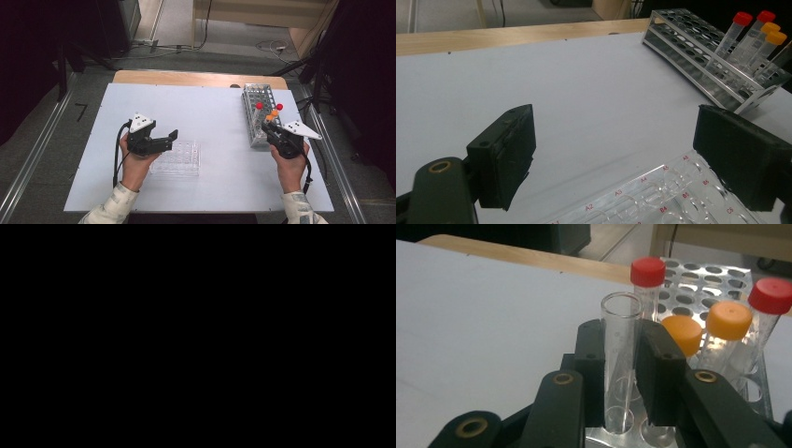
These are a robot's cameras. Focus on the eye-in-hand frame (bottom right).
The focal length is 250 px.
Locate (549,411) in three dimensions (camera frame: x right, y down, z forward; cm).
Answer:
(-1.1, 1.8, 5.9)

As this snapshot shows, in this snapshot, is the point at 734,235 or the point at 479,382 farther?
the point at 734,235

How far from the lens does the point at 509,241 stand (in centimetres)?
143.7

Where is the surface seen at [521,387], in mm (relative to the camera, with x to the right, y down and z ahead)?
(-72, 51, 249)

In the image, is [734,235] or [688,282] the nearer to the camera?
[688,282]

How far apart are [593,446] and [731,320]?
98mm

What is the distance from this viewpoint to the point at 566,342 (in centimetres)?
29.6

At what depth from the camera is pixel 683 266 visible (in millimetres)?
281

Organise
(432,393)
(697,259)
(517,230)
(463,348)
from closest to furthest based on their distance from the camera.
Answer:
(432,393) < (463,348) < (517,230) < (697,259)

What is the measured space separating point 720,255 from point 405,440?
238.8cm

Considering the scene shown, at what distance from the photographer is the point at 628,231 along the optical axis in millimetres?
2495

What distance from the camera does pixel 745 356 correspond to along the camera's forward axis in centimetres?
15.4

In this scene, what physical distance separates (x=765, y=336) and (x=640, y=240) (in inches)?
93.64

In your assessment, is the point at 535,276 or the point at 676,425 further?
the point at 535,276

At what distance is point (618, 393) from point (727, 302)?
79 mm

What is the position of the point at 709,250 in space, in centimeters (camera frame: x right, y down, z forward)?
(101.6, -75.0, 215.8)

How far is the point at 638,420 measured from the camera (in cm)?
14.0

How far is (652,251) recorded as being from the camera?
4.981 feet

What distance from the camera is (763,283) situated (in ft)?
0.438

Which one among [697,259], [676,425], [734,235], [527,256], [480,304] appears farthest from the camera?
[697,259]

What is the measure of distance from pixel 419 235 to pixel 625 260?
1.369 m

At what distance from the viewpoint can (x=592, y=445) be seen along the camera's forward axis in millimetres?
135

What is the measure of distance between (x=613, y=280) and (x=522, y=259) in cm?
19.8
